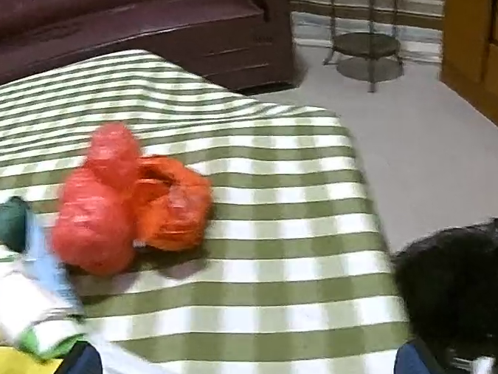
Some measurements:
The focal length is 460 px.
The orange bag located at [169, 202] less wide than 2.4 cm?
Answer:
No.
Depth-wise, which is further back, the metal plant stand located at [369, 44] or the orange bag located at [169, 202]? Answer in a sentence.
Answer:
Ranking the metal plant stand located at [369, 44] and the orange bag located at [169, 202] by depth, the farther comes out as the metal plant stand.
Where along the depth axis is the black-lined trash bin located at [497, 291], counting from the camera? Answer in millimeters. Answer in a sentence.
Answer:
The distance between the lens and the black-lined trash bin located at [497, 291] is 334 mm.
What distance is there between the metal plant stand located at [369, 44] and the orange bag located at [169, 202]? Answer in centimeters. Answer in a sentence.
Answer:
As the crow flies, the metal plant stand located at [369, 44] to the orange bag located at [169, 202] is 171.8 cm.
